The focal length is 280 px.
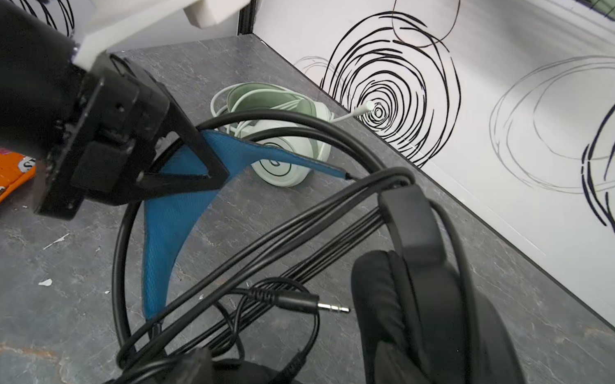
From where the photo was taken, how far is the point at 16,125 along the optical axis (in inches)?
4.32

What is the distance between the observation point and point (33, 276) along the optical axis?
0.846ft

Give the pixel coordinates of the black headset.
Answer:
(433,331)

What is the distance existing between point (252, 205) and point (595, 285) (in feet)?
1.93

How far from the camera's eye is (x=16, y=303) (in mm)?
241

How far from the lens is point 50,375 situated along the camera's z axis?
219 millimetres

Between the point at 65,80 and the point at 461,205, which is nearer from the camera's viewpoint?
the point at 65,80

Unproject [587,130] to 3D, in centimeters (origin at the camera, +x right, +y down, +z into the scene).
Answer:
(41.4, -8.4, 43.5)

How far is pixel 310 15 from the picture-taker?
660mm

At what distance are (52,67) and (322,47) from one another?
636mm

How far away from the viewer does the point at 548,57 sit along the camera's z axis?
1.426 ft

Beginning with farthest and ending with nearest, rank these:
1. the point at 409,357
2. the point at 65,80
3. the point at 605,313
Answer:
the point at 605,313, the point at 65,80, the point at 409,357

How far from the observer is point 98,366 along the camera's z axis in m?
0.23

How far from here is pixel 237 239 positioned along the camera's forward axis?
351 millimetres

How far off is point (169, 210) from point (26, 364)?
19.6 cm

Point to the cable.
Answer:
[292, 232]

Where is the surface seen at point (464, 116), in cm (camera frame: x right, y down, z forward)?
(28.9, -13.0, 53.2)

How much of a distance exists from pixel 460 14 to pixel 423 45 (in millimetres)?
69

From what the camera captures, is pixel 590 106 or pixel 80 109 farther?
pixel 590 106
